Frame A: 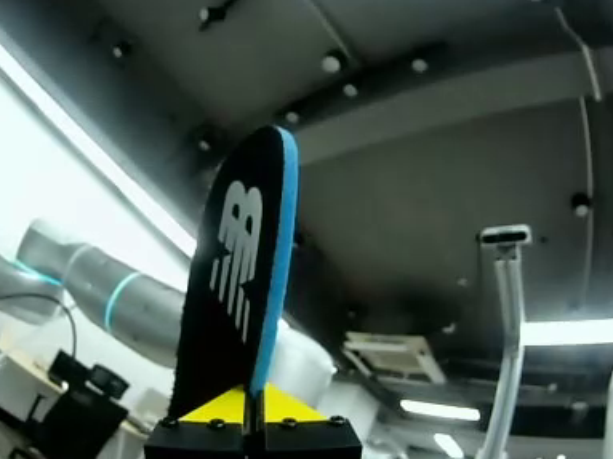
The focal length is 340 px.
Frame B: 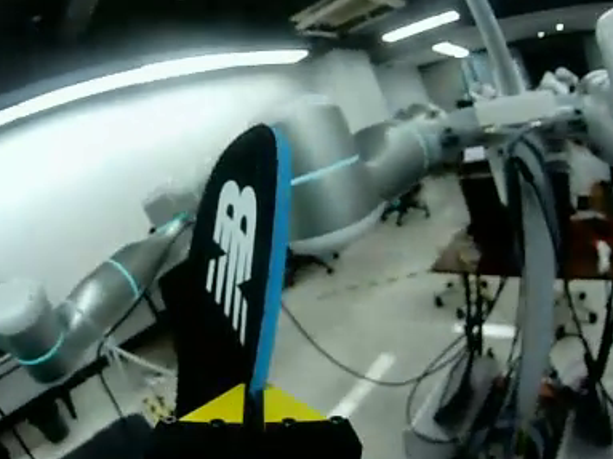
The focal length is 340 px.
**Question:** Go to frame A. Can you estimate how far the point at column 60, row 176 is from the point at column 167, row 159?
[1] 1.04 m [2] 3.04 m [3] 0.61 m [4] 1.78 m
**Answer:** 1

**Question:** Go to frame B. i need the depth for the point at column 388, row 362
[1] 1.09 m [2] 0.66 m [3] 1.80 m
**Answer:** 3

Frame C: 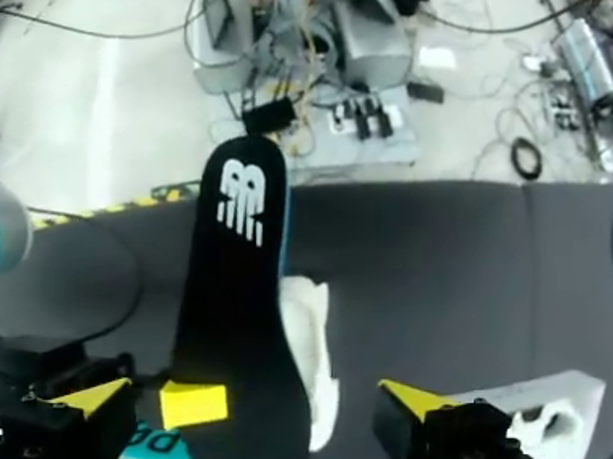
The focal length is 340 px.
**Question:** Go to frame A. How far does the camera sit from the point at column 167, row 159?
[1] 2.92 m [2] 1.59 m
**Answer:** 1

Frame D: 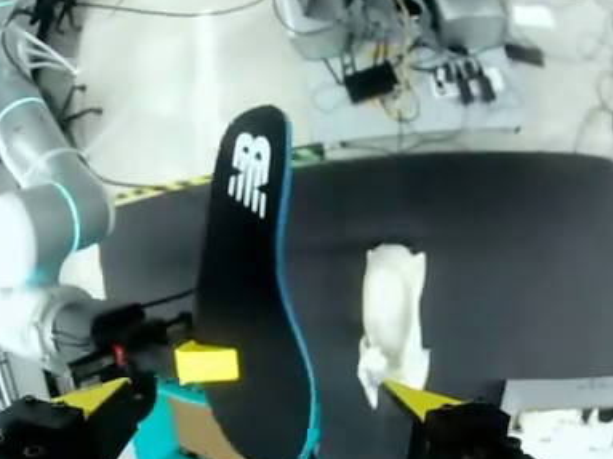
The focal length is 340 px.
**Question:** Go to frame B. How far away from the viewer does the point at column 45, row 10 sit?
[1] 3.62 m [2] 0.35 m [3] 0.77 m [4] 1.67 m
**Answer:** 4

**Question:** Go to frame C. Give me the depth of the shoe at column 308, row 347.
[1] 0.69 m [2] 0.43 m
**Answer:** 2

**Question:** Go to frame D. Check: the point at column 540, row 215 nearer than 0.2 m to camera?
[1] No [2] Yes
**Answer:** 1

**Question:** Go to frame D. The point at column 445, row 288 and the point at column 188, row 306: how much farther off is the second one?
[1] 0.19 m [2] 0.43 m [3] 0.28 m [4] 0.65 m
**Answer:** 1

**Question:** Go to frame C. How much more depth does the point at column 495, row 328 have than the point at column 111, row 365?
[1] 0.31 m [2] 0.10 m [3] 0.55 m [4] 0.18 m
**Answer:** 1

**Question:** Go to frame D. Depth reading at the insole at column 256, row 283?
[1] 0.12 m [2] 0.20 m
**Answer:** 2

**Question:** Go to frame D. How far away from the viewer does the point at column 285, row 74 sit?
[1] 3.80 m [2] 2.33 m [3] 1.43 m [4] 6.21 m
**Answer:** 3

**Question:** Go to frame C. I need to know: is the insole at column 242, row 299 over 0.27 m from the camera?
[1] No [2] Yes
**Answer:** 1

